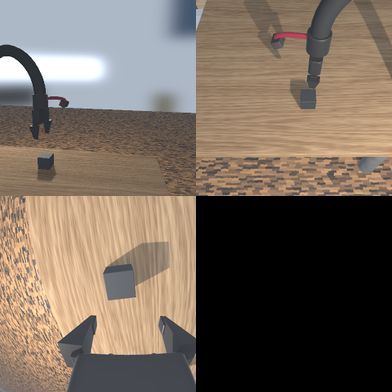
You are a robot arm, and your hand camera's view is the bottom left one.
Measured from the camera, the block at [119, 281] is 23.8 cm away.
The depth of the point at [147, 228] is 23.7 cm.
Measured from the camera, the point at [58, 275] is 31.1 cm away.
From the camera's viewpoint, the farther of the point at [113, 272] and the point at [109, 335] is the point at [109, 335].
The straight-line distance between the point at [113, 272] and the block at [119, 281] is 2.1 cm.
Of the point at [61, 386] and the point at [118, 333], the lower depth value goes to the point at [118, 333].
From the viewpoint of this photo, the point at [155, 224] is 23.1 cm away.
